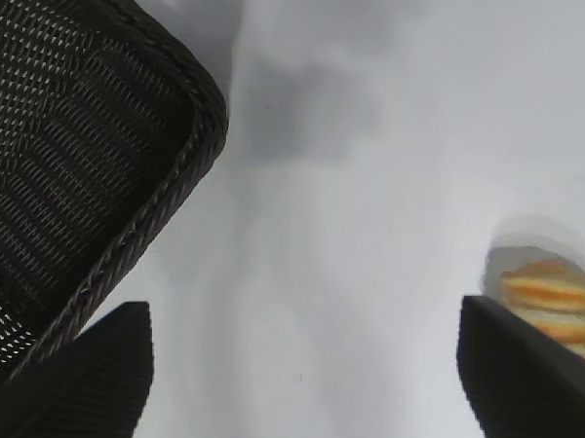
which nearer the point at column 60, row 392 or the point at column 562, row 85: The point at column 60, row 392
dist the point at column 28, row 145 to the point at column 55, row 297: 5 inches
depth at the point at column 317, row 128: 13 inches
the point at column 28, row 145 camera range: 15 inches
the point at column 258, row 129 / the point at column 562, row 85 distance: 8 inches
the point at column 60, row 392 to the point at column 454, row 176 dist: 11 inches
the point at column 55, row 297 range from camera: 15 inches
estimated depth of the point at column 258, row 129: 14 inches
